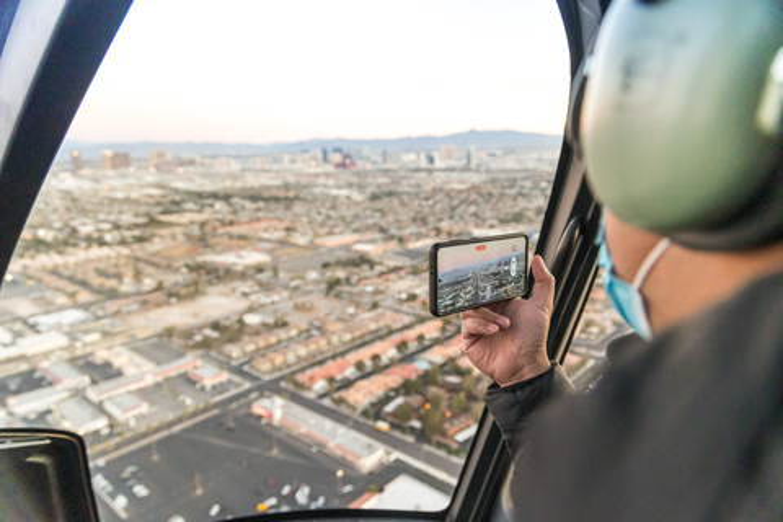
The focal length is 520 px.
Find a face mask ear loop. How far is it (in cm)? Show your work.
Position in the image: (650, 261)
Endpoints: (633, 286), (667, 238)
Size in the image = √((667 − 633)² + (286 − 238)²) = 59 px
Physical size ≈ 4.7 cm
Distance = focal length × physical size / size in the image = 520 × 4.7 / 59 = 41.4 cm
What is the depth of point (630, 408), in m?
0.34
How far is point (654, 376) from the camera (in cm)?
34.2
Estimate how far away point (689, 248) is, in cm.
38.1
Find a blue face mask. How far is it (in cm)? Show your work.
Position in the image: (630, 291)
Endpoints: (602, 230), (643, 338)
Size in the image = √((643 − 602)² + (338 − 230)²) = 116 px
Physical size ≈ 10.6 cm
Distance = focal length × physical size / size in the image = 520 × 10.6 / 116 = 47.5 cm
